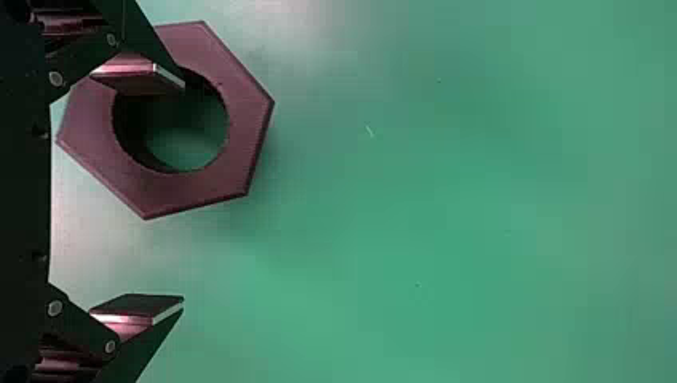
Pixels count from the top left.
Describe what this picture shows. A dark gripper with two fingers reaches in from the left over a green surface, where a purplish hexagonal nut-shaped object with a round hole lies near the upper finger.
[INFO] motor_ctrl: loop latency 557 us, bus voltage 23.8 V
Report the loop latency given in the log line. 557 us
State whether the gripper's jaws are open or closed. The gripper's jaws are open, with a wide gap between them.
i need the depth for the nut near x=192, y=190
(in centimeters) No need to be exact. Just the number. 17
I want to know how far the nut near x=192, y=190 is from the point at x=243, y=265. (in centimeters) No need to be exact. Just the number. 8
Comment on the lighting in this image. The lighting is uneven, with pale glare on parts of the surface and darker areas elsewhere.
